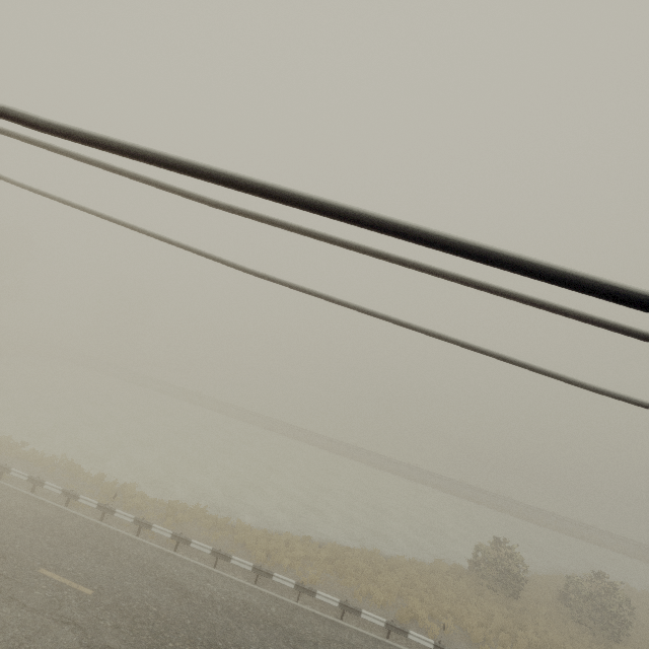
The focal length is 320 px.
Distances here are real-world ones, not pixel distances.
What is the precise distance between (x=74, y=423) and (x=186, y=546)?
63.7 feet

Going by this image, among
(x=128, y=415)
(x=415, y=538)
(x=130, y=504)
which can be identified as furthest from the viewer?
(x=128, y=415)

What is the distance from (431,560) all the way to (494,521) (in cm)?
1719

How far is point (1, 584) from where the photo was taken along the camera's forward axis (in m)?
10.8

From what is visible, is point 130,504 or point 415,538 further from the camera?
point 415,538

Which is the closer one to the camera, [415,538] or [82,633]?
[82,633]

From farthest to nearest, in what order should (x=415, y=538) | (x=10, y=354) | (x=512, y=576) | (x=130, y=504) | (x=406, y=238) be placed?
(x=10, y=354) → (x=415, y=538) → (x=512, y=576) → (x=130, y=504) → (x=406, y=238)

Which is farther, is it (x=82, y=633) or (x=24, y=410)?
(x=24, y=410)

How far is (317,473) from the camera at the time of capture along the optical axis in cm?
3403

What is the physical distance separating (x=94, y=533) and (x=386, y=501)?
81.4ft

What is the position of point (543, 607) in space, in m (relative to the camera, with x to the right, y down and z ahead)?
(12.85, 16.66, 19.08)

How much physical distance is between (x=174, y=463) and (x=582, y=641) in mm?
27907

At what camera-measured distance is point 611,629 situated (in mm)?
18141

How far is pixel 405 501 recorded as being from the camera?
1300 inches
